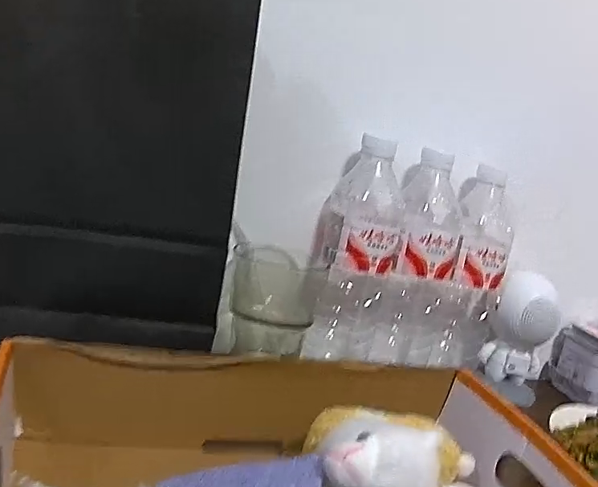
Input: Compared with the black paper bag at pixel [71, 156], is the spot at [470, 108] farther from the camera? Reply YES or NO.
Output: YES
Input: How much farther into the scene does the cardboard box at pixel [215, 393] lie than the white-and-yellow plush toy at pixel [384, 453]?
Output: 99 mm, approximately.
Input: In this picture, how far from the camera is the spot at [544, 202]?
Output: 645 mm or so.
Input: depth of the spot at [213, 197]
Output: The spot at [213, 197] sits about 425 mm away.
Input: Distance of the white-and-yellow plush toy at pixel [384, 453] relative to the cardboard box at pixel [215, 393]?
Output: Best guess: 139 mm.
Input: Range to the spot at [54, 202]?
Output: Approximately 398 mm.
